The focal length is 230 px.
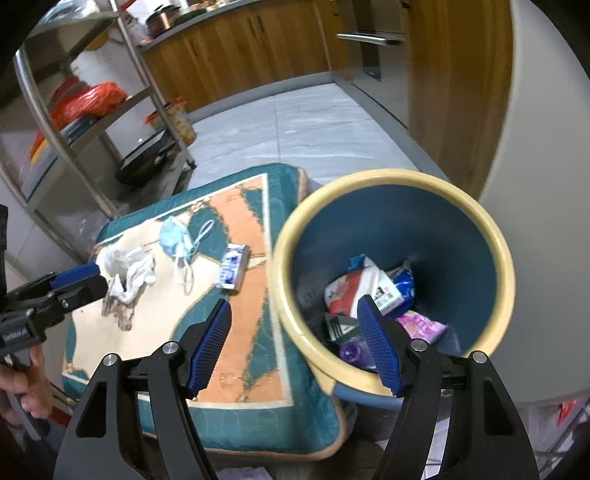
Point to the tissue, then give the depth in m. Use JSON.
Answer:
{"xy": [129, 270], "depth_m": 0.292}

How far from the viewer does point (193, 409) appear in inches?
6.81

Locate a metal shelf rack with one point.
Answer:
(92, 122)

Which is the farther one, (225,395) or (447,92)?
(447,92)

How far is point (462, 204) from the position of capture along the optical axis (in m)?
0.214

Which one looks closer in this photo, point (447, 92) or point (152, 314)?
point (152, 314)

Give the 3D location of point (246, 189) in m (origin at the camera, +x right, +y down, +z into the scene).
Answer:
(-0.078, -0.088, 0.350)

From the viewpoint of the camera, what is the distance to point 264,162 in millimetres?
823

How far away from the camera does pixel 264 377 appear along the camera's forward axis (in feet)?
0.608

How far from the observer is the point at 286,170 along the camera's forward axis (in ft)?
1.243

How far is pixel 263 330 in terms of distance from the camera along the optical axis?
0.700ft

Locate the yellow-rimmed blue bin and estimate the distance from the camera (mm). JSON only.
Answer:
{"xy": [391, 177], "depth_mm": 263}

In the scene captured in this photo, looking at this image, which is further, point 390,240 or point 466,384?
point 390,240

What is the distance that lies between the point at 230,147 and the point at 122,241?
0.758m

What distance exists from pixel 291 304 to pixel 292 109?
3.957 feet

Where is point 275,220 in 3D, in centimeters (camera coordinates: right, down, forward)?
(-2.6, -3.1, 29.6)

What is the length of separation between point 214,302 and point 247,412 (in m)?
0.131

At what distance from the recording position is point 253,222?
0.305 meters

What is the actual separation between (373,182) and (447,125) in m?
0.322

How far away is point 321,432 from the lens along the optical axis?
0.159 metres
